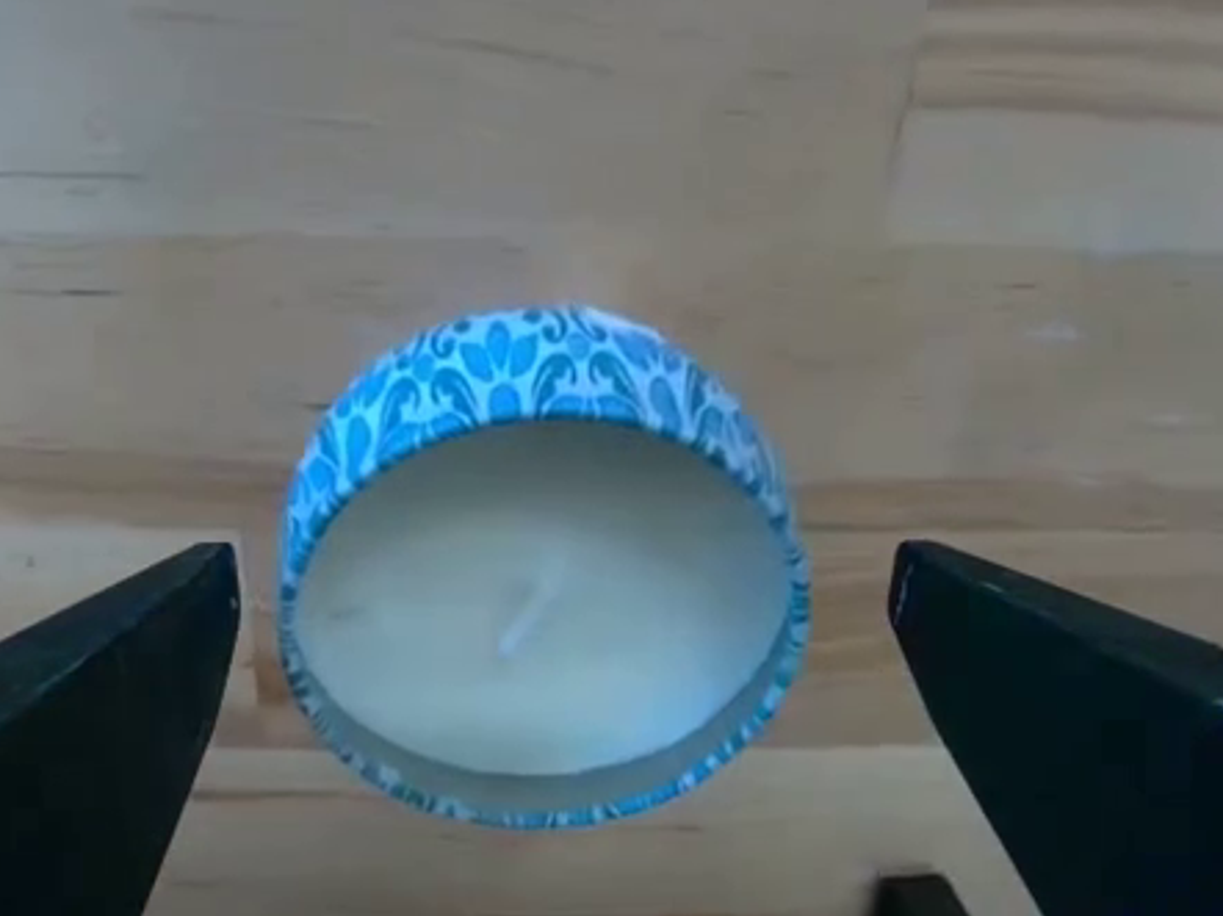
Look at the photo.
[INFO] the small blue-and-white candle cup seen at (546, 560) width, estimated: 2.3 inches
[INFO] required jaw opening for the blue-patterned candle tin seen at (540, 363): 2.3 inches
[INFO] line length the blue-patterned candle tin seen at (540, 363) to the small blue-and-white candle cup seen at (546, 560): 1.0 inches
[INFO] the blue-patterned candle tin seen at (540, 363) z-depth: 3.8 inches
